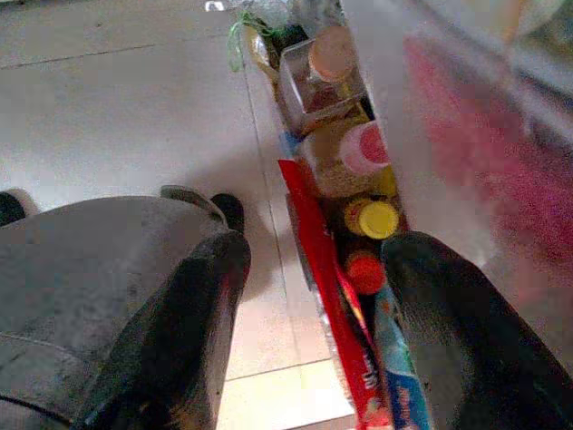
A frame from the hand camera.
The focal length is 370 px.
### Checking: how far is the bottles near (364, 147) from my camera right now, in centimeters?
approx. 26.5 cm

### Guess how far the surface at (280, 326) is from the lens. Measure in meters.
approx. 0.667 m

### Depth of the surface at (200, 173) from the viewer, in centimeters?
approx. 61.3 cm

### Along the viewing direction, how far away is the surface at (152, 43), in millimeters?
approx. 580 mm

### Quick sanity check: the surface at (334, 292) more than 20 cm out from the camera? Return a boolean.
true

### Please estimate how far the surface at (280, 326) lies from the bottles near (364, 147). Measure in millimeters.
approx. 478 mm

